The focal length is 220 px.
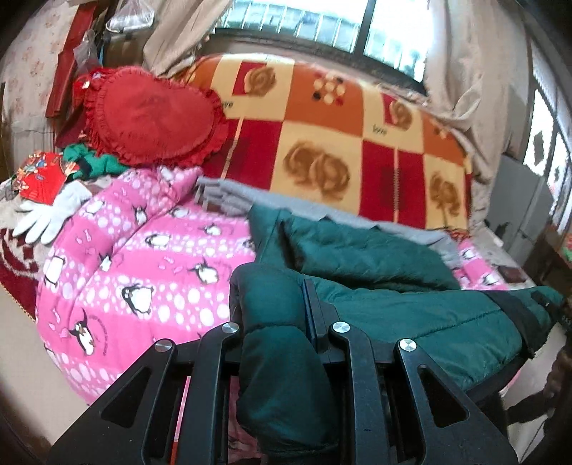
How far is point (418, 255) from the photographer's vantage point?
1.177 feet

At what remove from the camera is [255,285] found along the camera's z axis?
0.106 meters

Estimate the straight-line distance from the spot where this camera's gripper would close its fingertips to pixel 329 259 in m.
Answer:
0.166

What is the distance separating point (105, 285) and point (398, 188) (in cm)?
79.8

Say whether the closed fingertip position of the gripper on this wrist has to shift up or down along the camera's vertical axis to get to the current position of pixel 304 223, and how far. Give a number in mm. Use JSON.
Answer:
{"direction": "up", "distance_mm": 53}

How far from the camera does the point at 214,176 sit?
574mm

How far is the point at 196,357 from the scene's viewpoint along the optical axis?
0.212ft

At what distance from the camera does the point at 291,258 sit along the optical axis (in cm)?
30.2

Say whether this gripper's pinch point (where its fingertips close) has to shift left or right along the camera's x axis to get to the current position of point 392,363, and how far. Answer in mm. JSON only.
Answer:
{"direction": "right", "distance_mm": 41}

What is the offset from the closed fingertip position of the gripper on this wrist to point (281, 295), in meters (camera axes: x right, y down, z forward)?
(-0.001, -0.006, -0.031)

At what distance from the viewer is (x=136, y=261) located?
0.293 metres

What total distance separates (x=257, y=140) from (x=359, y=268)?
1.640 feet

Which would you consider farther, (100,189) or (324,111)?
(324,111)

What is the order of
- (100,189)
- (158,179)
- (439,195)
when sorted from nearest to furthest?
(100,189), (158,179), (439,195)

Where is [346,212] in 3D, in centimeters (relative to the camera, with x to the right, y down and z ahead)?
(18.6, -6.5, 62.6)

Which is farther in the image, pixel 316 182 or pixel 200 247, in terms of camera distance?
pixel 316 182

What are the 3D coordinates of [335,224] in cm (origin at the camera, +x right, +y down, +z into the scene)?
(9.2, -1.8, 37.9)

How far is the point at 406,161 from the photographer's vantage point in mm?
654

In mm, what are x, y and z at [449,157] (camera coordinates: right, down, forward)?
(673, -311, 666)

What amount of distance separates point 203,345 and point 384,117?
2.697ft

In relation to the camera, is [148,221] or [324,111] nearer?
[148,221]

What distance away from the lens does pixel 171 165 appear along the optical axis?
486mm

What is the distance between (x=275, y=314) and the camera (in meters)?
0.088

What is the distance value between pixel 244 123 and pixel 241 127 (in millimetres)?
15

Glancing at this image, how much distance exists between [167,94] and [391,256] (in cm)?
67.3

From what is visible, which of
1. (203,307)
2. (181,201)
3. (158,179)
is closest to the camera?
(203,307)

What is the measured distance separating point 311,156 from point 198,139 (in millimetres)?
332
